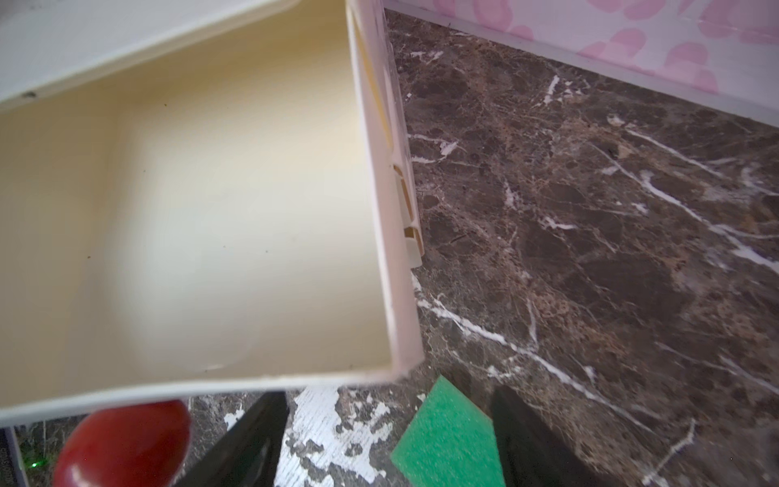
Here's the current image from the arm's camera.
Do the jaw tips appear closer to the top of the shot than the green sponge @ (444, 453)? Yes
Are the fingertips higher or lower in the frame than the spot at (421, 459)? Higher
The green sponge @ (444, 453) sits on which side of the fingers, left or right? Right
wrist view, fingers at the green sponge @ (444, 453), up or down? Down
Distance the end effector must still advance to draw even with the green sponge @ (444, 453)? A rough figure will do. 5 centimeters
